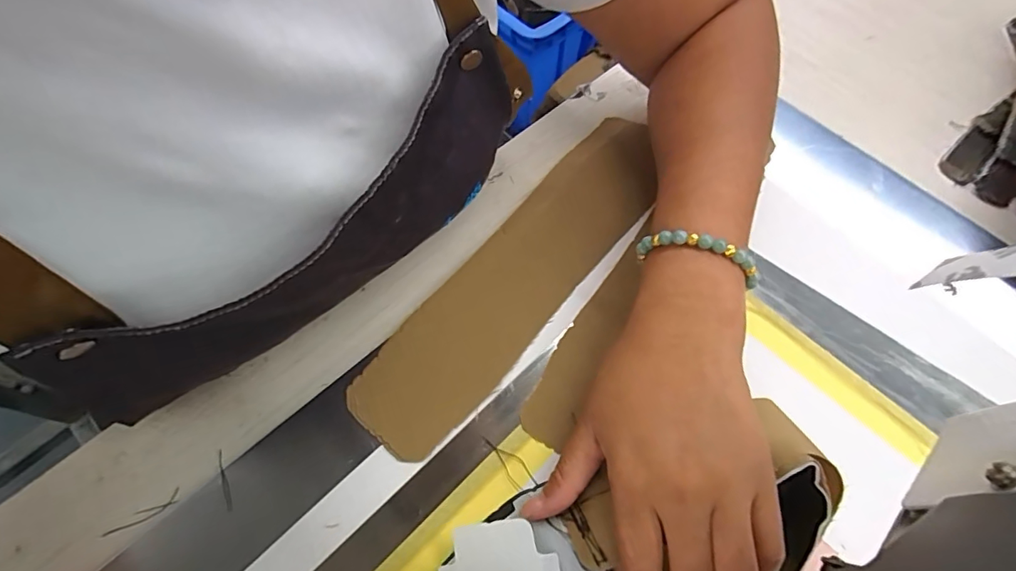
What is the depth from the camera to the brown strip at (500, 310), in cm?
32.8
